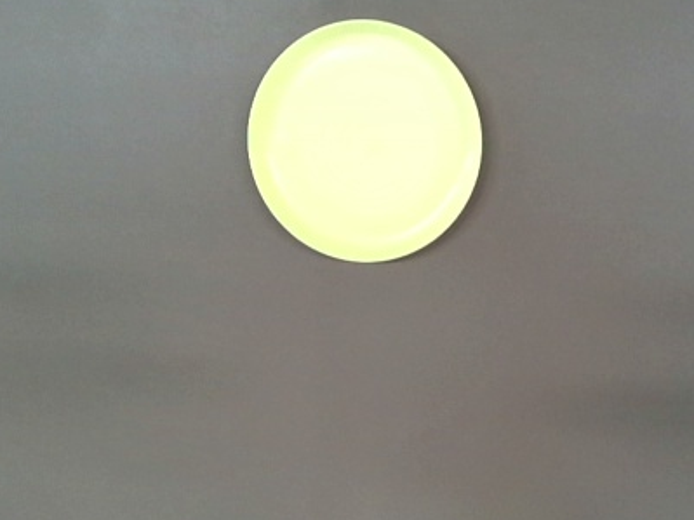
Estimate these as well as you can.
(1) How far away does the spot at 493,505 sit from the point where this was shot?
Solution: about 23.5 in
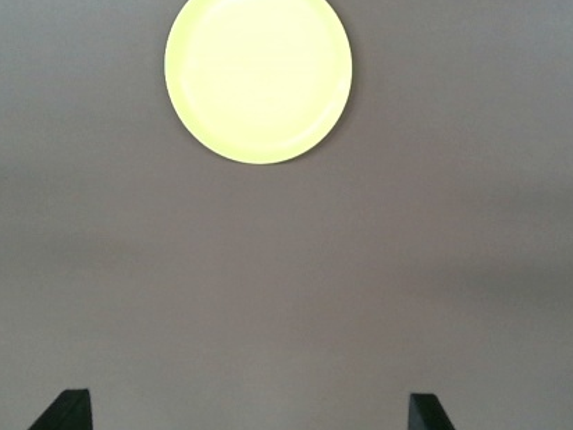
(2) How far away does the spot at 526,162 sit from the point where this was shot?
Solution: about 21.4 in
